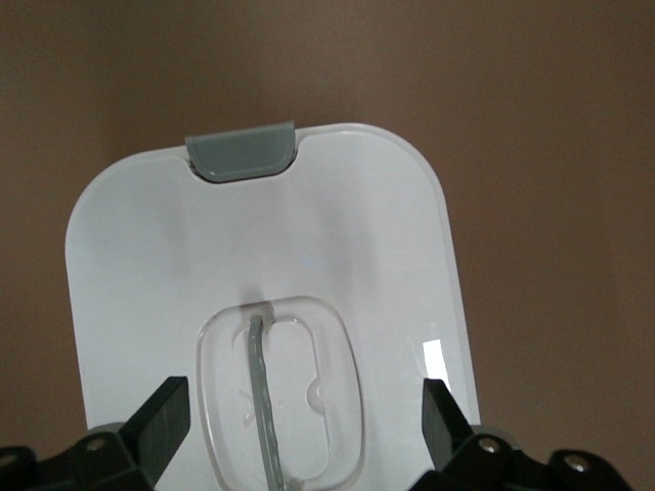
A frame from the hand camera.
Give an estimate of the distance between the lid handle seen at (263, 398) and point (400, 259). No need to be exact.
12 centimeters
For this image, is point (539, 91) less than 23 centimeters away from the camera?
No
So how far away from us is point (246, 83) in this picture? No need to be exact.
39 centimeters
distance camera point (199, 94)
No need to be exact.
39 centimeters
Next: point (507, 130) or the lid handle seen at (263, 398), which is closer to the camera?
The lid handle seen at (263, 398)
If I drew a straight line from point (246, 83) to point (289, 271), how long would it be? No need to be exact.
25 centimeters
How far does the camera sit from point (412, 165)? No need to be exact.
24 centimeters
